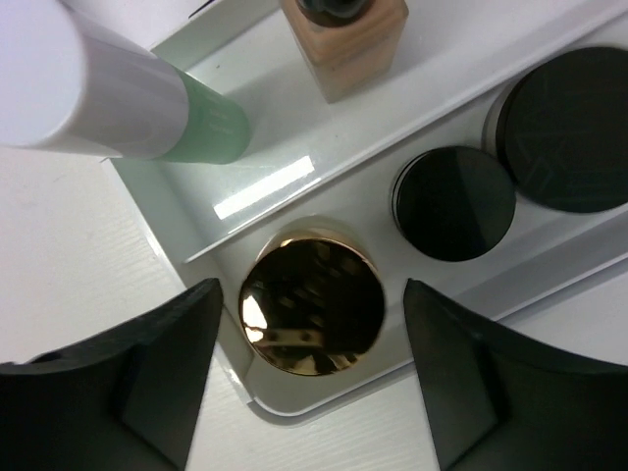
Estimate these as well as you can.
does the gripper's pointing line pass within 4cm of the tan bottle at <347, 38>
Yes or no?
no
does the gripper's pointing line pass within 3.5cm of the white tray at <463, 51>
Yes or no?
no
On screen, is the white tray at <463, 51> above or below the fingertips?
above
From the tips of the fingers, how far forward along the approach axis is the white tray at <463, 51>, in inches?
3.5in
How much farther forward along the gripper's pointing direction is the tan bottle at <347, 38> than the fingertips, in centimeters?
3.2cm
